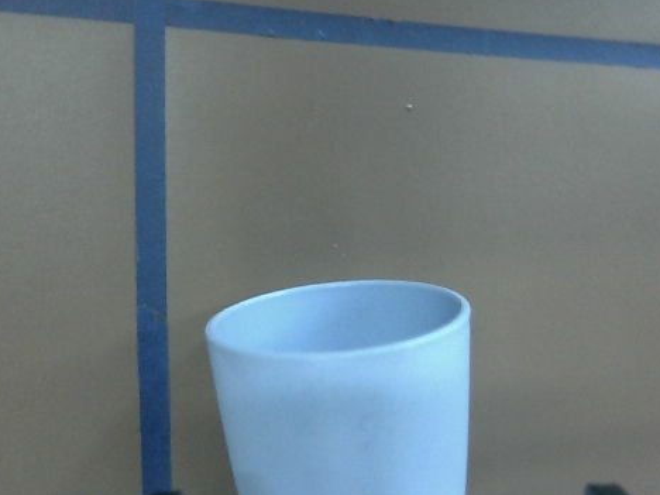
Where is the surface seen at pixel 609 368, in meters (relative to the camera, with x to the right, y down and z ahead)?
(0.110, 0.048, 0.255)

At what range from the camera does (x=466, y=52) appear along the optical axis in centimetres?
23.4

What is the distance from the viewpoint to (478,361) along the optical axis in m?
0.242

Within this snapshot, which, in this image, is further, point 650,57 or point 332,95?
point 650,57

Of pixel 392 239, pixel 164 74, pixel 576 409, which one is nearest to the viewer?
pixel 164 74

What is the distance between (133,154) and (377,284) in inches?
3.57

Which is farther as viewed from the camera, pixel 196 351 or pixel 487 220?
pixel 487 220

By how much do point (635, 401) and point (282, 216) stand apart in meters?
0.162

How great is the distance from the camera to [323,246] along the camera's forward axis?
22.4cm

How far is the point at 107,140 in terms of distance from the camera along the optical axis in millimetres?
204

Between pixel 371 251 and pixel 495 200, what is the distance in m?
0.051

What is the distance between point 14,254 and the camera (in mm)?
199

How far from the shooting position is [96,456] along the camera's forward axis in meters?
0.209

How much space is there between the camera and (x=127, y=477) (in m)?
0.213

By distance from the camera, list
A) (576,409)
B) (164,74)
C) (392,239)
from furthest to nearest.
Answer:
(576,409) > (392,239) > (164,74)

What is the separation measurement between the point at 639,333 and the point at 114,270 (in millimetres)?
200

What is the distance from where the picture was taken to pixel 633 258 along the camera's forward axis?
0.840 ft

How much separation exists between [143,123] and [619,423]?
21.3 cm

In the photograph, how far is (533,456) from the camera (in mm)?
250

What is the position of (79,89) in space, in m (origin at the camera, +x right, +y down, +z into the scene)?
(-0.076, -0.048, 0.201)

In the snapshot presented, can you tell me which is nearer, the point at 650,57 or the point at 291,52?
the point at 291,52

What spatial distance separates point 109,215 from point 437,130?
0.378 feet

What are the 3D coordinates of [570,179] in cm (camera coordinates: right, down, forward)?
(9.1, -2.6, 24.6)
